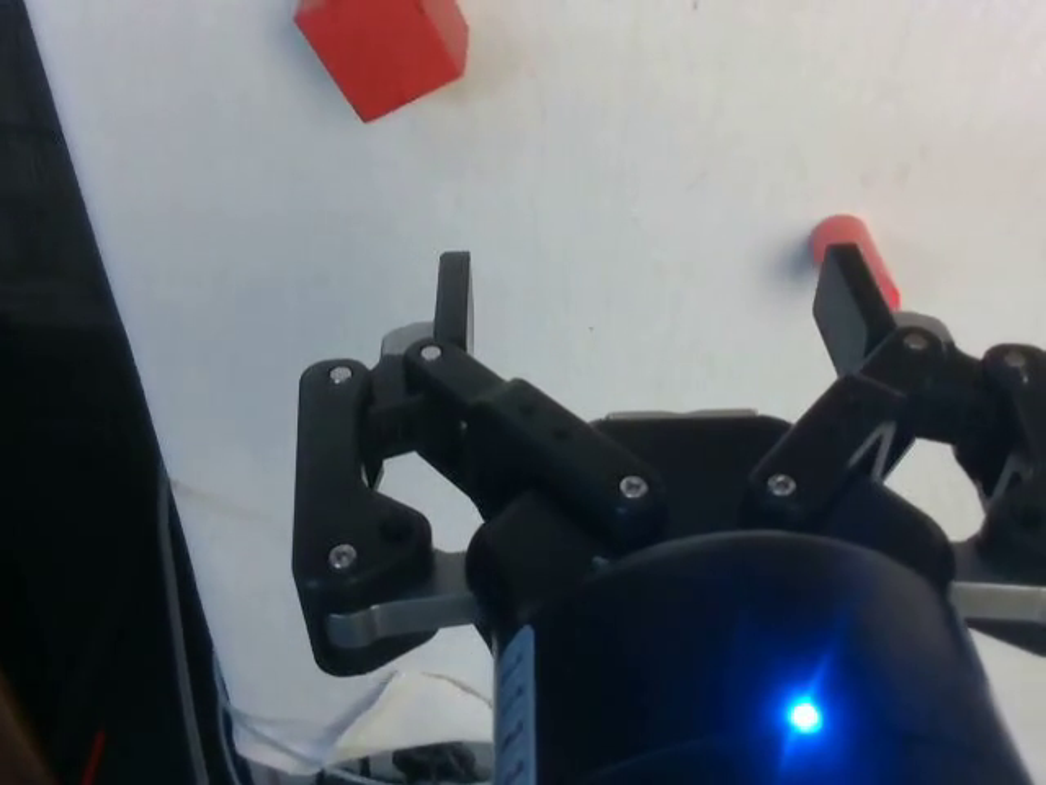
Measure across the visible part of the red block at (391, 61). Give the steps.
Actual size ≈ 5.8 cm
Endpoints: (321, 61), (466, 61)
Apparent size = 466 − 321 = 145 px
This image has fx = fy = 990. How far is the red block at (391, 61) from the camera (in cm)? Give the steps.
Distance from the camera = focal length × actual size ÷ apparent size = 990 × 5.8 ÷ 145 = 39.6 cm
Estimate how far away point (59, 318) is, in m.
1.474
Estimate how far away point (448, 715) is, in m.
0.813
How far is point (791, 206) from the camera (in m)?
0.500
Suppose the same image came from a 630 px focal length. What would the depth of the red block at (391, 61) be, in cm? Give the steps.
Distance from the camera = focal length × actual size ÷ apparent size = 630 × 5.8 ÷ 145 = 25.2 cm
